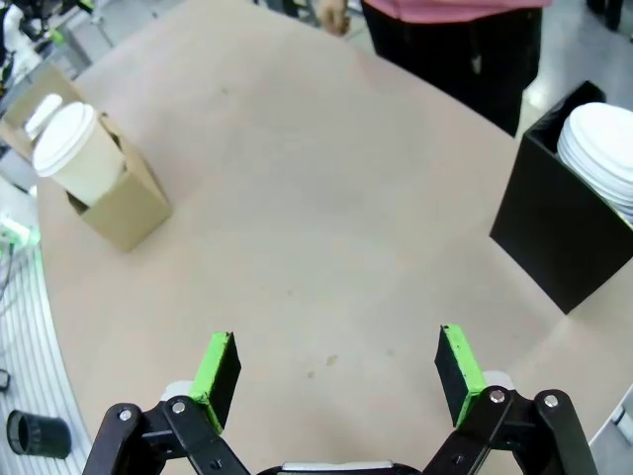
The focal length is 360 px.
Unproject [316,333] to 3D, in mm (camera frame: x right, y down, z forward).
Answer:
(0, 81, 320)

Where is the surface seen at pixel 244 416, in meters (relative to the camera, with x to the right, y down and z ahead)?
(-0.066, 0.156, 0.299)

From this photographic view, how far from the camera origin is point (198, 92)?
0.54 meters

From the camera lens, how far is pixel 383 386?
11.27 inches

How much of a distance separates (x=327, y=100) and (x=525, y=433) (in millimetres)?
452

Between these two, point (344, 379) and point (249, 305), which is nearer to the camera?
point (344, 379)

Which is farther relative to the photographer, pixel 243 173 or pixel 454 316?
pixel 243 173

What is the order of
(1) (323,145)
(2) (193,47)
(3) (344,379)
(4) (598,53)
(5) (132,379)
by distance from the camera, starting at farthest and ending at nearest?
(4) (598,53)
(2) (193,47)
(1) (323,145)
(5) (132,379)
(3) (344,379)

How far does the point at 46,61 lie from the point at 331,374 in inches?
88.83

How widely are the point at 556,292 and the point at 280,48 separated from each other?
54.0cm

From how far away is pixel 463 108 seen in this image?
405 millimetres

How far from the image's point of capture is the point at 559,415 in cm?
7.7

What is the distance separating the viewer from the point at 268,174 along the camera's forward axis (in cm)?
41.9

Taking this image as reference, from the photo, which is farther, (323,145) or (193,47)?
(193,47)

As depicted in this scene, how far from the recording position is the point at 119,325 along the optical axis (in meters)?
0.37

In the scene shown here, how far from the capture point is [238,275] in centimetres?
36.6

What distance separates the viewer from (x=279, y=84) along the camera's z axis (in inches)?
19.62

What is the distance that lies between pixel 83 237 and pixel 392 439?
0.48m

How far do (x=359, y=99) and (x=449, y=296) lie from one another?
28.2 centimetres

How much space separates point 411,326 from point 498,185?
17.8 cm

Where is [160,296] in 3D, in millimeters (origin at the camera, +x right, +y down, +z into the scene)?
(-176, 58, 378)

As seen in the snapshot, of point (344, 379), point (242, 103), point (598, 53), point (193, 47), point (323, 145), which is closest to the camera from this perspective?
point (344, 379)

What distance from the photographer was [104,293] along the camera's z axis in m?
0.40
